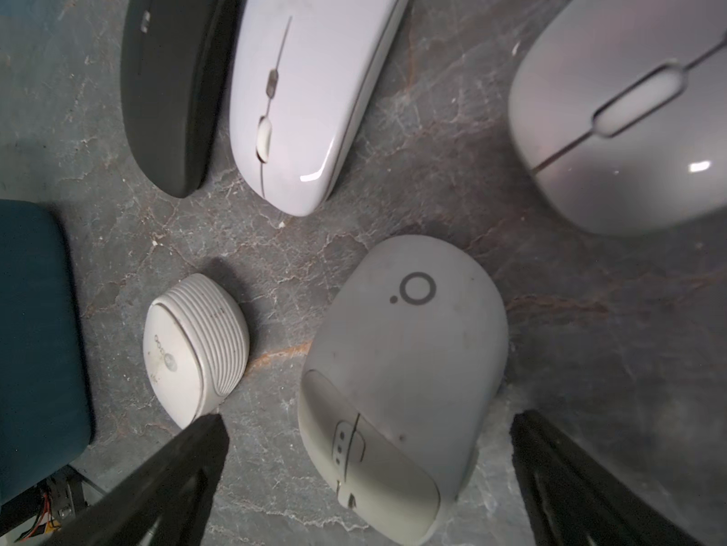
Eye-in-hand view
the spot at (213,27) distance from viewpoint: 12.9 centimetres
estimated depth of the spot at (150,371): 16.9 centimetres
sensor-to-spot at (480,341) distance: 8.9 centimetres
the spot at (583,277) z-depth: 9.2 centimetres
